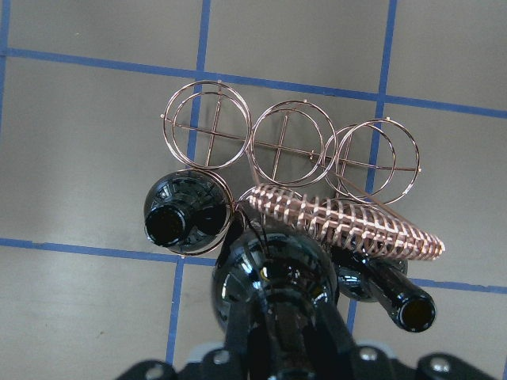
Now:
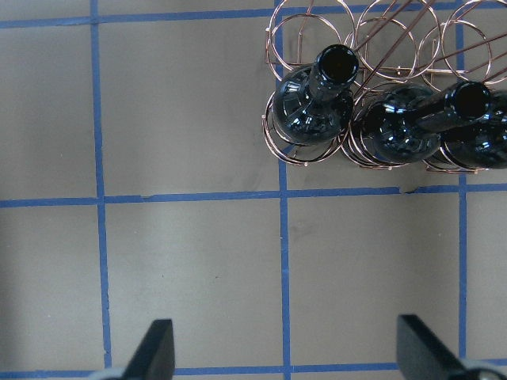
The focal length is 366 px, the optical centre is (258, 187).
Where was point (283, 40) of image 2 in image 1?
[200, 105]
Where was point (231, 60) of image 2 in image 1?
[145, 117]
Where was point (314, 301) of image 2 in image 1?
hidden
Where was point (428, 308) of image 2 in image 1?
out of view
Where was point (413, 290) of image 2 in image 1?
hidden
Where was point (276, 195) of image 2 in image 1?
[172, 259]
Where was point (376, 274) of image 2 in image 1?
hidden
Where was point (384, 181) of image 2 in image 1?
hidden
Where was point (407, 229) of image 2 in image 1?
hidden
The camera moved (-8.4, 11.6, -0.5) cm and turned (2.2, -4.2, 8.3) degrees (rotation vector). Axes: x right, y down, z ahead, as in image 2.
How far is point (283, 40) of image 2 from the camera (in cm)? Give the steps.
Same point in image 1: (200, 105)
Lens distortion: small
Without the rotation = (200, 105) rotated by (-2.2, 4.2, -8.3) degrees = (217, 127)
Shift in y = 127 - 40 = 87 px
Pixels from centre = 127 - 187 = -60 px
Depth = (focal length × move down - pixels from centre × move ahead) / shift = (366 × 11.6 - (-60) × (-0.5)) / 87 = (4245.6 - 30) / 87 = 4215.6 / 87 = 48.5 cm
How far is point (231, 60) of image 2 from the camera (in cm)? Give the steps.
Same point in image 1: (145, 117)
Lens distortion: small
Without the rotation = (145, 117) rotated by (-2.2, 4.2, -8.3) degrees = (167, 147)
Shift in y = 147 - 60 = 87 px
Pixels from centre = 147 - 187 = -40 px
Depth = (focal length × move down - pixels from centre × move ahead) / shift = (366 × 11.6 - (-40) × (-0.5)) / 87 = (4245.6 - 20) / 87 = 4225.6 / 87 = 48.6 cm
